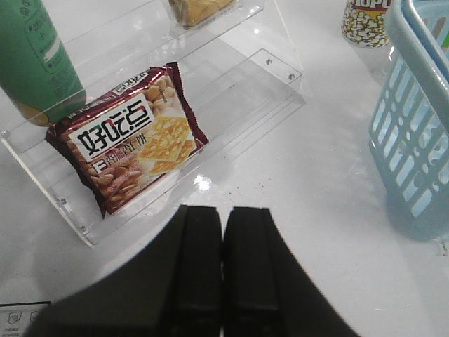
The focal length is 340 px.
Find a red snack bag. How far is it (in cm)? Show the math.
Pixel: (136, 133)
Edge pixels: (78, 172), (185, 100)
Apparent size = √((185 − 78)² + (172 − 100)²) = 129 px
Actual size ≈ 13.5 cm
Distance from the camera = focal length × actual size / apparent size = 340 × 13.5 / 129 = 35.6 cm
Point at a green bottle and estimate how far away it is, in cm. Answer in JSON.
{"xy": [39, 78], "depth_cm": 30.2}
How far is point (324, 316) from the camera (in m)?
0.069
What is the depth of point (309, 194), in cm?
41.2
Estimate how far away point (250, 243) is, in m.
0.093
